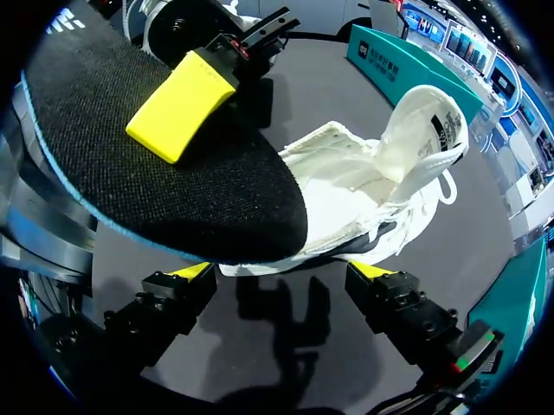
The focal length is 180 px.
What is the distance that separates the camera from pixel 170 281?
0.07 meters

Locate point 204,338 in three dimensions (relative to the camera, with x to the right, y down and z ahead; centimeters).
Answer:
(-8.4, 15.3, 14.5)

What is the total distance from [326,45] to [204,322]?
90.3 cm

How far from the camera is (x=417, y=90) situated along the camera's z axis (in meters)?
0.07

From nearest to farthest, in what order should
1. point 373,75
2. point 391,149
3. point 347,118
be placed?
point 391,149, point 347,118, point 373,75

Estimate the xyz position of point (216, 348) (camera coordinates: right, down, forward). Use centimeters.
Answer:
(-7.0, 16.3, 14.1)

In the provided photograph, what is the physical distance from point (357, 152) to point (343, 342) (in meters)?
0.19

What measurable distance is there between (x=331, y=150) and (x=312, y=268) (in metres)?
0.12

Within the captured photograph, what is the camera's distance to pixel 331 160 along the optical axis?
0.483 ft

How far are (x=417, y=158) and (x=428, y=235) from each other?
165 mm

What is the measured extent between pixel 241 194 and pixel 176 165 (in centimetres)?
2.9

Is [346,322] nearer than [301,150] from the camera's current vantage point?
No

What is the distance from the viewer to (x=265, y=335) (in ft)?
0.50

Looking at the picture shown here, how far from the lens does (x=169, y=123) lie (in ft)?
0.15

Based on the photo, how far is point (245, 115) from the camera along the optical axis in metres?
0.30

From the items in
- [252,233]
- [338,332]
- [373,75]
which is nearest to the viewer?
[252,233]

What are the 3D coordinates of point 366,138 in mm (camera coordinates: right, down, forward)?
(144, -102, 274)

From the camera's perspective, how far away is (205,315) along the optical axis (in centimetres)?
15.9

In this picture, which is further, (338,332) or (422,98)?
(338,332)

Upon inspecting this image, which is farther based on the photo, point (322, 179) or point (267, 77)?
point (267, 77)

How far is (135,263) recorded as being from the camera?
17.9 centimetres

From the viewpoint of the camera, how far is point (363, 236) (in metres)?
0.13

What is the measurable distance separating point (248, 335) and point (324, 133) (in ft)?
0.66
